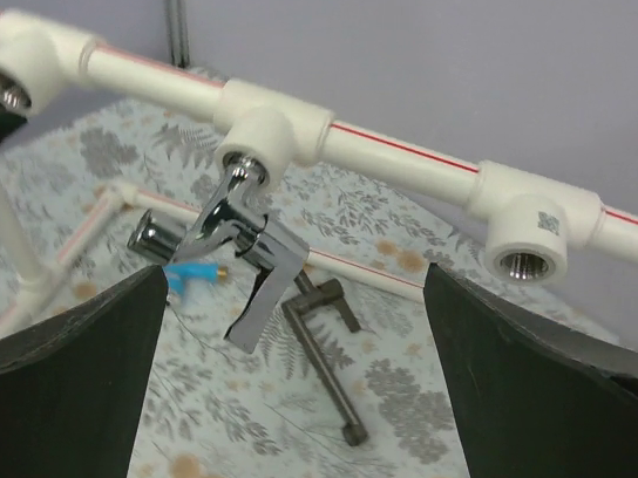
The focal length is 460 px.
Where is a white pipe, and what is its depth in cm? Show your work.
Position in the image: (411, 168)
Opposite edges: (325, 140), (472, 187)
Apparent size = √((472 − 325)² + (187 − 140)²) = 154 px
Real size ≈ 8.2 cm
Distance = focal length × real size / apparent size = 460 × 8.2 / 154 = 24.5 cm
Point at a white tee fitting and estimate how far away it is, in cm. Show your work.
Position in the image: (535, 214)
Opposite edges: (466, 210), (582, 247)
Apparent size = √((582 − 466)² + (247 − 210)²) = 122 px
Real size ≈ 6.1 cm
Distance = focal length × real size / apparent size = 460 × 6.1 / 122 = 23.0 cm
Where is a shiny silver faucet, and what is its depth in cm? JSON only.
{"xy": [267, 245], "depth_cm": 22.7}
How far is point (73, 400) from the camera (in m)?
0.088
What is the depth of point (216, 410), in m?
0.525
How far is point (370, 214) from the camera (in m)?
0.747
